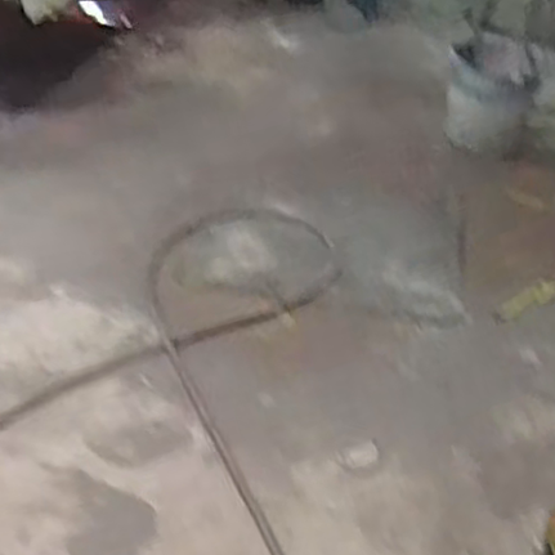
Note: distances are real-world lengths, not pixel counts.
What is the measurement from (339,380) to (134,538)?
0.44 metres

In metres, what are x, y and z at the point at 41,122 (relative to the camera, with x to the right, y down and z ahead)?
(-0.587, -0.387, 2.204)

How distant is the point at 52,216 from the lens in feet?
5.96

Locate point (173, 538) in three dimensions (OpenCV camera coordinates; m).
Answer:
(-0.132, 0.336, 1.098)

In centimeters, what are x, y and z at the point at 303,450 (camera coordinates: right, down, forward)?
(3.9, 25.6, 125.7)

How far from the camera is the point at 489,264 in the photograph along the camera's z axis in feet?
6.06

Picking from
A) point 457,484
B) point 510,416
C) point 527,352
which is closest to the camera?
point 457,484

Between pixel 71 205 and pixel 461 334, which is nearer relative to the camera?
pixel 461 334

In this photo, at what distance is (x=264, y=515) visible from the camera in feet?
3.75

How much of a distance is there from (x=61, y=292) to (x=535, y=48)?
1.65 meters

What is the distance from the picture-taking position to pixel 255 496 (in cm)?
117.3

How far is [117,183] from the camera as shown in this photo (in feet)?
6.52

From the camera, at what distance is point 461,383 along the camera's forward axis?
1.39 m

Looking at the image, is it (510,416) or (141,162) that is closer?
(510,416)

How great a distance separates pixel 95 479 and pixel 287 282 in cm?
60.2

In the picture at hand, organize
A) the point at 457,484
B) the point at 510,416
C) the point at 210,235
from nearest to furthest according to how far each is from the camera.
1. the point at 457,484
2. the point at 510,416
3. the point at 210,235

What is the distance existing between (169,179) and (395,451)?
102.9cm

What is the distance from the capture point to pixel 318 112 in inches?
92.21

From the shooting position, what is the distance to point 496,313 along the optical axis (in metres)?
1.56

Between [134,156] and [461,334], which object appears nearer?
[461,334]

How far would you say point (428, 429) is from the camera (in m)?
1.30

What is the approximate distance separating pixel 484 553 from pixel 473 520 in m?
0.04

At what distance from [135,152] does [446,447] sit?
1.24 meters
